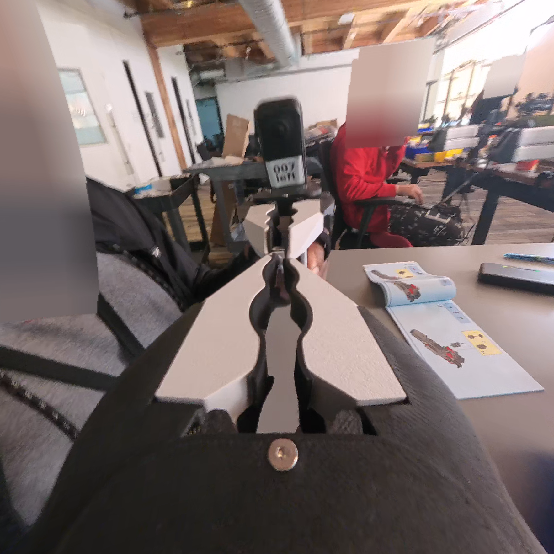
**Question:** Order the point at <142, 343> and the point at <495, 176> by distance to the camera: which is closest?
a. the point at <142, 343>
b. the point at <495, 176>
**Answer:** a. the point at <142, 343>

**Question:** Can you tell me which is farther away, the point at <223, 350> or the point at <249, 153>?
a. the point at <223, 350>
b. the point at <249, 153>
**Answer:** b. the point at <249, 153>

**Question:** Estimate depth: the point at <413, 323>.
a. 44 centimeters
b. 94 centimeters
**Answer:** a. 44 centimeters

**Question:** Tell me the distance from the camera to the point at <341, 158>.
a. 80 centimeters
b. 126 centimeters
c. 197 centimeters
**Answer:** b. 126 centimeters

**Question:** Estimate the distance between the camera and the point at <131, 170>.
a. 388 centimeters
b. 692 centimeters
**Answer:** a. 388 centimeters

